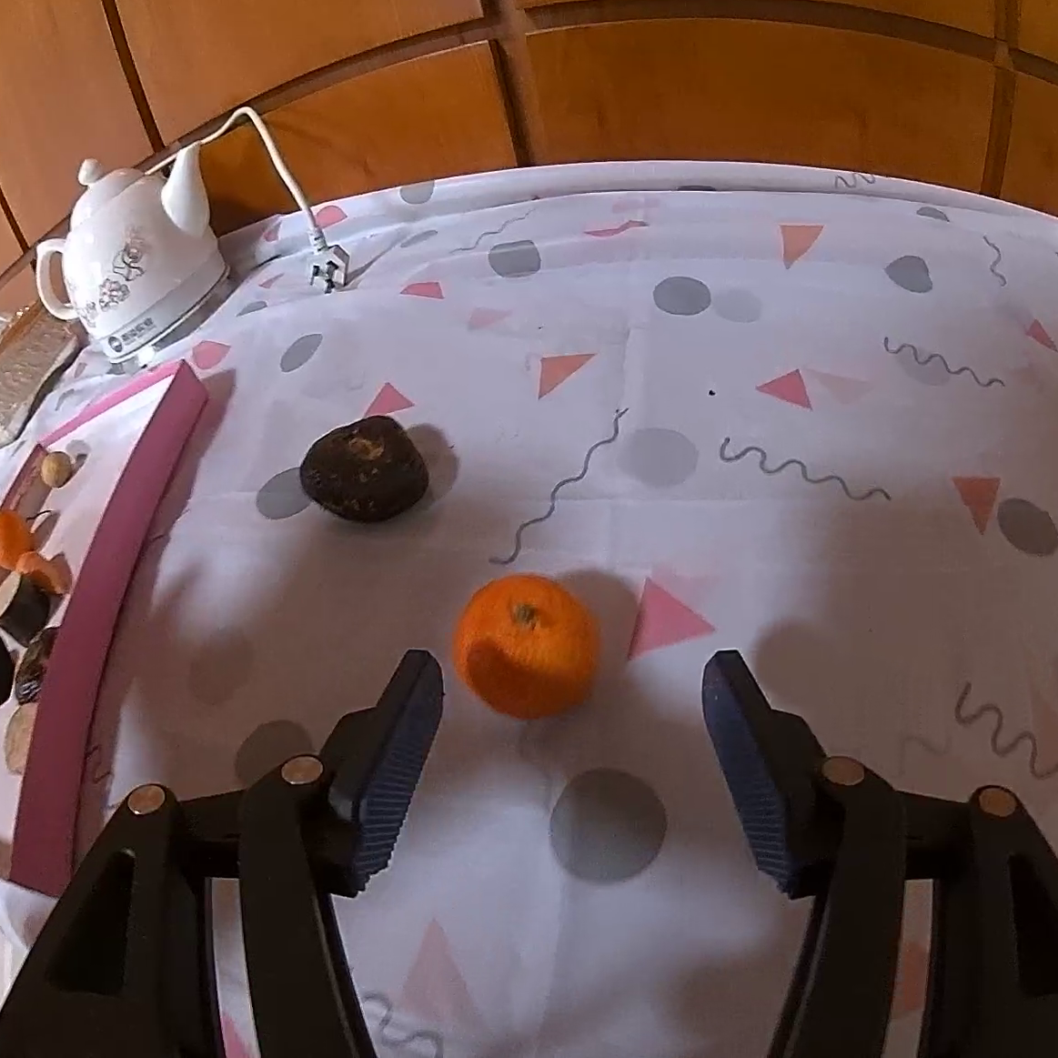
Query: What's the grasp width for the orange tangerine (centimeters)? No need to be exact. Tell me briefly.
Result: The orange tangerine has a width of 4 centimeters.
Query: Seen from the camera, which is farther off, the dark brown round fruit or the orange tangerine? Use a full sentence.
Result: Depth comparison of the dark brown round fruit and the orange tangerine: the farther is the dark brown round fruit.
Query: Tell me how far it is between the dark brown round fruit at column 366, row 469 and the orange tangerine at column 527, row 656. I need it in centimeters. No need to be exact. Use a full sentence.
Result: From the dark brown round fruit to the orange tangerine it is 10 centimeters.
